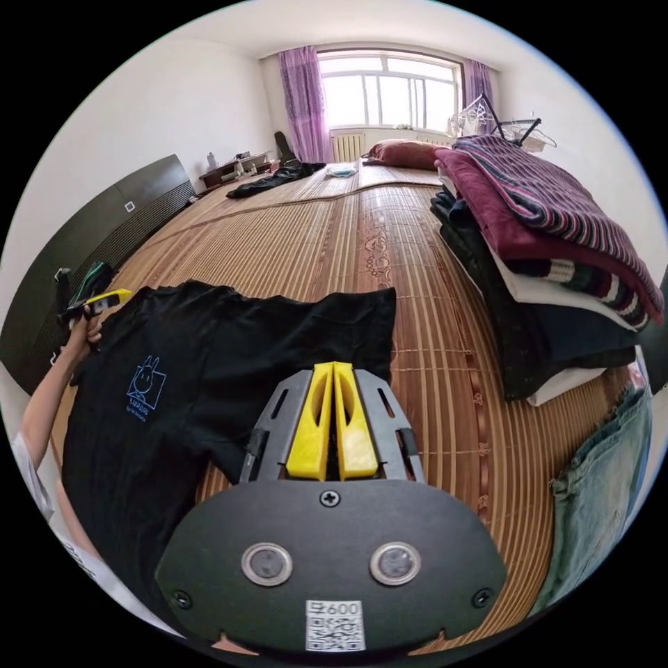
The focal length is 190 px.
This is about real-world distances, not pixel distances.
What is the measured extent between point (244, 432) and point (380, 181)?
3.299 ft

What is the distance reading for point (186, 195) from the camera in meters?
1.66

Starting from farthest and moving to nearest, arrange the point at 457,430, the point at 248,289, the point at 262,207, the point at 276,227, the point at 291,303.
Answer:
the point at 262,207, the point at 276,227, the point at 248,289, the point at 291,303, the point at 457,430

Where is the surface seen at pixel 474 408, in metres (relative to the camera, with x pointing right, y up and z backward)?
(0.183, -0.086, -0.207)

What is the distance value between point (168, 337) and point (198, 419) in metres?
0.27

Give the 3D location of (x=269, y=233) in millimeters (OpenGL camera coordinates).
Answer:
(-227, 384, -604)

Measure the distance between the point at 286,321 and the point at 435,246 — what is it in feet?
1.25

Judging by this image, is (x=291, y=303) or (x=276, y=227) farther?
(x=276, y=227)

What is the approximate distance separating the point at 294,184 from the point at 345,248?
103.4cm

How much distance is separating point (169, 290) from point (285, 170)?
158.8 centimetres

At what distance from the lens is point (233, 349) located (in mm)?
339

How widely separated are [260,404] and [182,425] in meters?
0.16

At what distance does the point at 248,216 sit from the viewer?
76.1 centimetres

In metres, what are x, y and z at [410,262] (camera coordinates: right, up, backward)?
(0.160, 0.166, -0.370)

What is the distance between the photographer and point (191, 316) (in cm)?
41.0

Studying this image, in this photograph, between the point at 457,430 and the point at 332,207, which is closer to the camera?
the point at 457,430

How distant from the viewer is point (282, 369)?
11.68 inches

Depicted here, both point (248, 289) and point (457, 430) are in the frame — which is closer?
point (457, 430)

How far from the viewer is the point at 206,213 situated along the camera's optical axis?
1.02 metres

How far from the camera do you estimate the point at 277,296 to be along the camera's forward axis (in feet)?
1.28

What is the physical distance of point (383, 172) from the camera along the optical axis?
0.81 metres

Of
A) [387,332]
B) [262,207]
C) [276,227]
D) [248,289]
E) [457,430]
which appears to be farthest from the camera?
[262,207]

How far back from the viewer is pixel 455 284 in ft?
1.06
